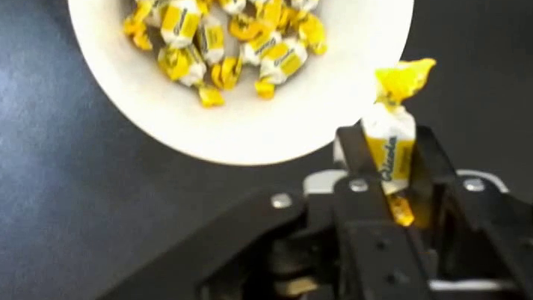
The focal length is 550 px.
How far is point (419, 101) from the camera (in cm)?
38.7
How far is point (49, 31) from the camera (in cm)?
29.6
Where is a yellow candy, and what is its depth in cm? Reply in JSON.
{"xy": [182, 16], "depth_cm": 29.0}
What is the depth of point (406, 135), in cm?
15.9
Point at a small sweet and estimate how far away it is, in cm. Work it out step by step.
Location: (284, 57)
Edge pixels: (255, 87), (299, 42)
Size in the image = √((299 - 255)² + (87 - 42)²) = 63 px
True size ≈ 3.6 cm
Depth = focal length × true size / size in the image = 550 × 3.6 / 63 = 31.4 cm
